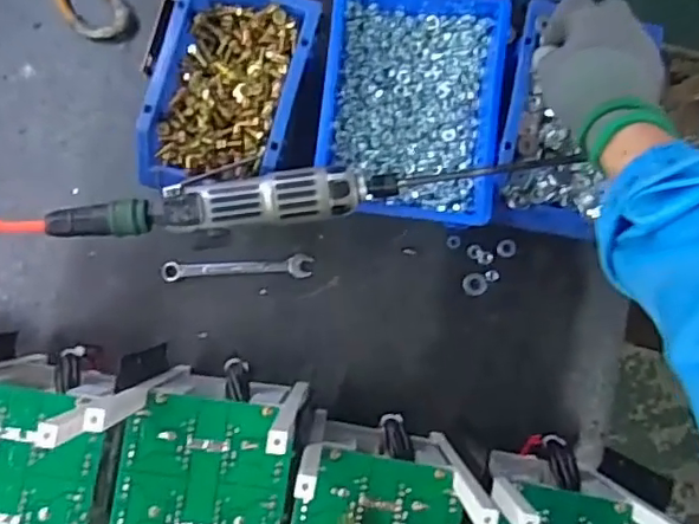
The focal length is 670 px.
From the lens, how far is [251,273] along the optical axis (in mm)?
591

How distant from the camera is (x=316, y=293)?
593 millimetres

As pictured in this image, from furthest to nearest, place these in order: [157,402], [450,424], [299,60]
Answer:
[450,424], [299,60], [157,402]

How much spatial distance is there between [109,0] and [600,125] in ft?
1.421

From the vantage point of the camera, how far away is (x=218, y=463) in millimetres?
454

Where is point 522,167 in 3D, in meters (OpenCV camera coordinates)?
(0.142, -0.078, 0.545)

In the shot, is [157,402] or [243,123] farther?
[243,123]

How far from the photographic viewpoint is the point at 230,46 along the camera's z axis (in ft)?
1.802

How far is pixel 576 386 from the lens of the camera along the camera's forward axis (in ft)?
1.933

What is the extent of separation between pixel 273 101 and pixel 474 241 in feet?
0.701

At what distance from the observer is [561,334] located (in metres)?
0.590

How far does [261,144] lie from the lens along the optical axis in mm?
543

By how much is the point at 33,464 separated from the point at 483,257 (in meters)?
0.383

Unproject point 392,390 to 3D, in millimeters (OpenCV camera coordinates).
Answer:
(37, 113, 589)

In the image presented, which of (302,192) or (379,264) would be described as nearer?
(302,192)

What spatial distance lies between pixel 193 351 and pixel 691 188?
0.416 meters

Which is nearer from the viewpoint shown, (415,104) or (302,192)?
(302,192)

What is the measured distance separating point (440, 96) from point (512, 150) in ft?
0.309

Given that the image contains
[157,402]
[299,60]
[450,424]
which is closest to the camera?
[157,402]

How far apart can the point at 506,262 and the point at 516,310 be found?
44 mm

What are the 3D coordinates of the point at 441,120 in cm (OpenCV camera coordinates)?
(8.2, -12.5, 58.4)

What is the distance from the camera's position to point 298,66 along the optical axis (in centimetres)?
53.4

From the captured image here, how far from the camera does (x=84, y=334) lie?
58.9cm
